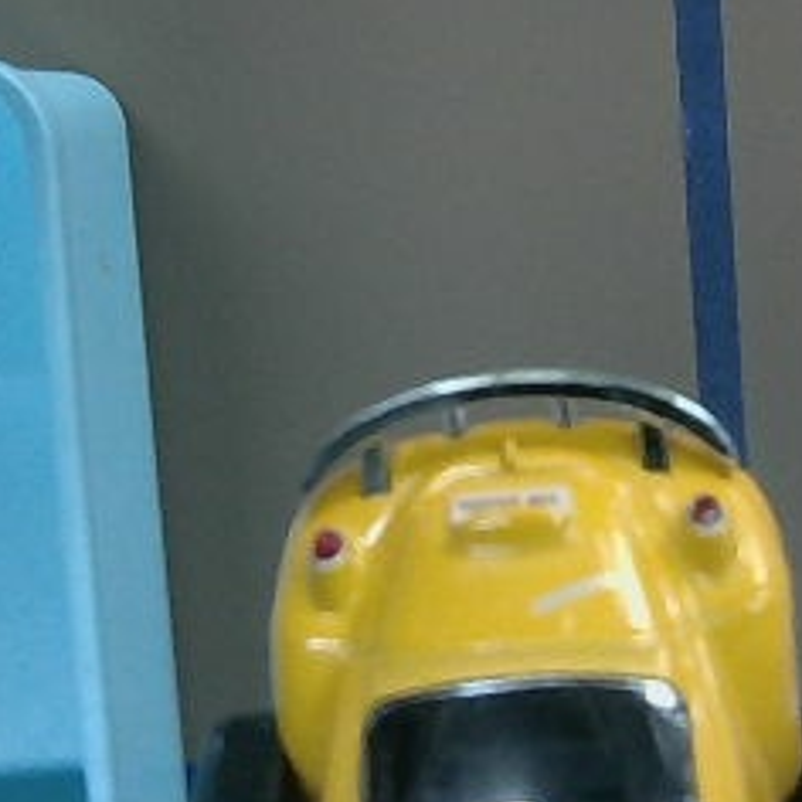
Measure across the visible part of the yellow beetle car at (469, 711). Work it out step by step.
True span ≈ 4.9 cm
Edge pixels: (276, 711), (796, 711)
Span in the image = 796 - 276 = 520 px
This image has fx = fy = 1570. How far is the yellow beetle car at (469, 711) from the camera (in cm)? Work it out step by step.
Distance from the camera = focal length * true span / span in the image = 1570 * 4.9 / 520 = 14.8 cm
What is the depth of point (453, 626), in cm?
14.2
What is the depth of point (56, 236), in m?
0.249
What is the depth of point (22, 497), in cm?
35.9
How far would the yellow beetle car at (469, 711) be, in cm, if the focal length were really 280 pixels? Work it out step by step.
Distance from the camera = focal length * true span / span in the image = 280 * 4.9 / 520 = 2.6 cm
